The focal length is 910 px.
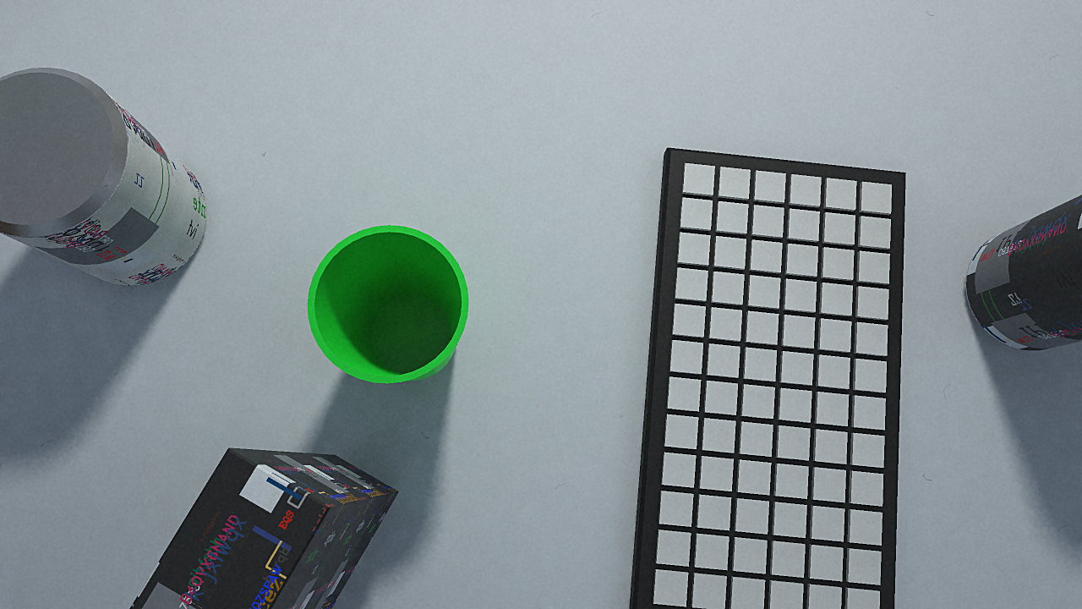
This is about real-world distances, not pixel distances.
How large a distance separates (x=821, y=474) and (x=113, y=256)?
35.6 centimetres

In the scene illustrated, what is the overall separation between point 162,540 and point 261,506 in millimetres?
207

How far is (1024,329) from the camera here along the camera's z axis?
17.91 inches

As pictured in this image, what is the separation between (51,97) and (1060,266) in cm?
44.2

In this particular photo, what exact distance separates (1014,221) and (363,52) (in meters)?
0.371

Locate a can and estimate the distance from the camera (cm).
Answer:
(92, 181), 37.3 cm

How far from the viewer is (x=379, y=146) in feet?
1.623

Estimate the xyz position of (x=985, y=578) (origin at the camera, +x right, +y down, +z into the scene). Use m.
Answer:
(0.228, 0.140, 0.466)

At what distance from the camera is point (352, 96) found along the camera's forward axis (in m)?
0.499

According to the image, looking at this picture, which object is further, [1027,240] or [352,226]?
[352,226]

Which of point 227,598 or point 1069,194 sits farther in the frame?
point 1069,194

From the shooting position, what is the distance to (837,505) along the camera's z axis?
0.456 metres

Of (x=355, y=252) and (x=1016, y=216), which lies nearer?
(x=355, y=252)

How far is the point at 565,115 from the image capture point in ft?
1.646

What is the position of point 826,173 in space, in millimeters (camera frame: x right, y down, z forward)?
(153, -70, 486)

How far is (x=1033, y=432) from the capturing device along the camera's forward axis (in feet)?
1.574

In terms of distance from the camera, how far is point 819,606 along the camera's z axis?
444 mm

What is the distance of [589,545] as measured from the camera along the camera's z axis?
1.514 ft
